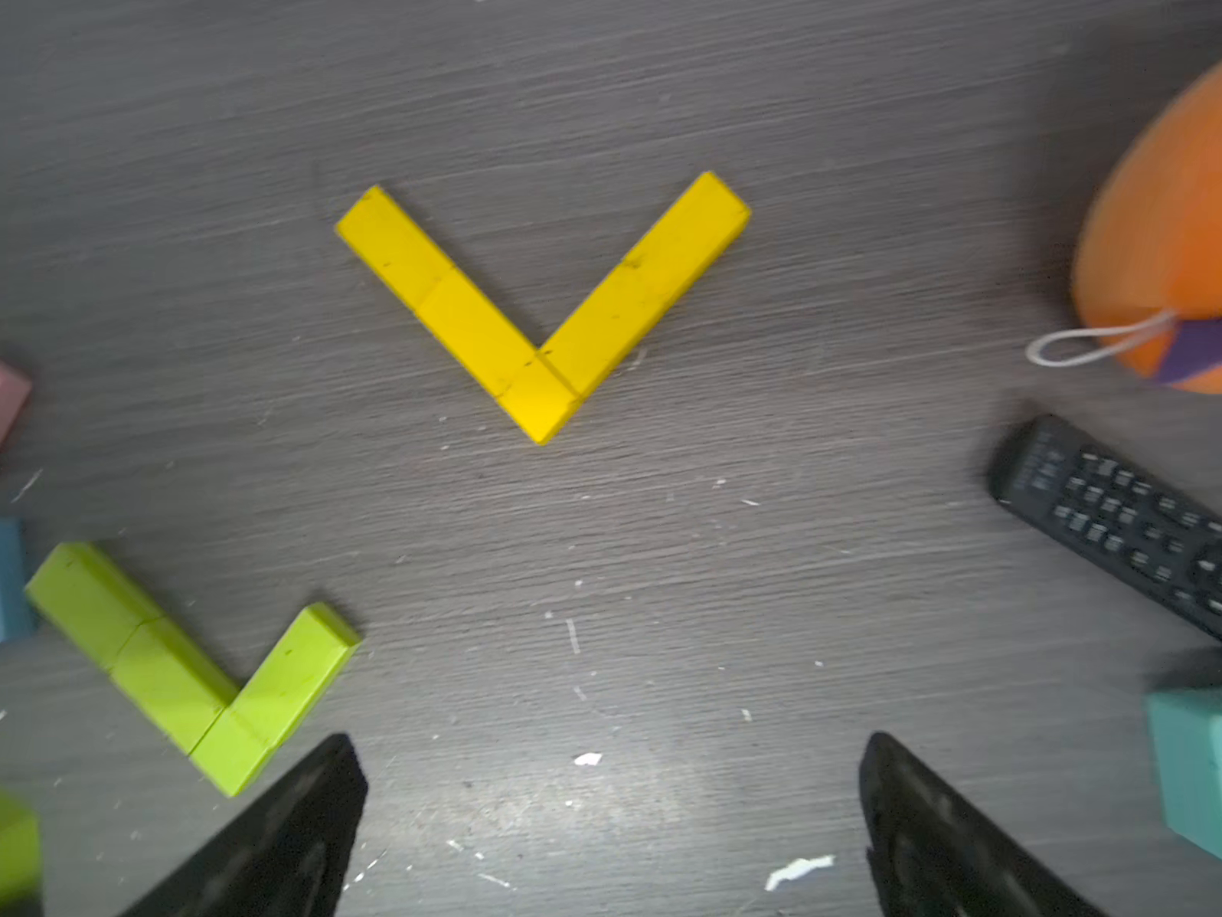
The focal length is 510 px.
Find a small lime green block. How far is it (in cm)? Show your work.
Pixel: (172, 681)
Edge pixels: (130, 639), (213, 722)
Span in pixels = √((213 - 130)² + (722 - 639)²) = 117 px
Actual span ≈ 5.9 cm
Depth = focal length · actual span / span in pixels = 510 · 5.9 / 117 = 25.7 cm
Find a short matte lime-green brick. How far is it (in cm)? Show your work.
Pixel: (86, 595)
Edge pixels: (46, 558), (129, 637)
Span in pixels = √((129 - 46)² + (637 - 558)²) = 115 px
Actual span ≈ 5.8 cm
Depth = focal length · actual span / span in pixels = 510 · 5.8 / 115 = 25.7 cm
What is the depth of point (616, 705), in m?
0.257
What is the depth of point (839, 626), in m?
0.252
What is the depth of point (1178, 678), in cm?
24.0
